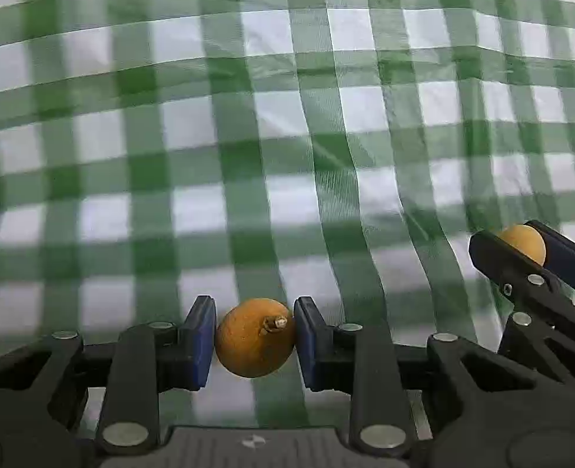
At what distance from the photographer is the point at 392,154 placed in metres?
0.285

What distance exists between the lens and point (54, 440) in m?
0.054

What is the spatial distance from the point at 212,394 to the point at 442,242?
0.565 ft

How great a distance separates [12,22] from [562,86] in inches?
16.48

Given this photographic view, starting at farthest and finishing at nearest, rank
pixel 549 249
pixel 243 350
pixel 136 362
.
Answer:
1. pixel 549 249
2. pixel 243 350
3. pixel 136 362

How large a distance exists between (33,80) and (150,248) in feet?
0.442

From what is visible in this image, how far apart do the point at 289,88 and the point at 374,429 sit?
0.238m

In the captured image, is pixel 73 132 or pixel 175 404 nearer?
pixel 175 404

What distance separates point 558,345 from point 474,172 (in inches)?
7.81

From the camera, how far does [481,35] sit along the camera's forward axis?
29.2cm

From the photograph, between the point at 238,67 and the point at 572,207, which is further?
the point at 572,207

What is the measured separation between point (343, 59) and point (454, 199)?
0.401 feet

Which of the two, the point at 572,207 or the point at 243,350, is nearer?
the point at 243,350

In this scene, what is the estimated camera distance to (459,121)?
0.294 metres

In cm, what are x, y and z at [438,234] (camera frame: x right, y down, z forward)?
(10.1, 0.2, 28.0)

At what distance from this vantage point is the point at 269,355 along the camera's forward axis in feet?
0.426

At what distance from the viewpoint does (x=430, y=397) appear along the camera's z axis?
9.1 centimetres

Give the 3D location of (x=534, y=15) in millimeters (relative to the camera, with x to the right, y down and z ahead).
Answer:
(214, -178, 293)

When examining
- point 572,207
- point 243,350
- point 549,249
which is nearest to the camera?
point 243,350

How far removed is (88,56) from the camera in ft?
0.780

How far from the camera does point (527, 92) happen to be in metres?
0.295

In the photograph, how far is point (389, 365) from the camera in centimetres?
8.5

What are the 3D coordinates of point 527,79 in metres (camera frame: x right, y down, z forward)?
(0.194, -0.118, 0.296)
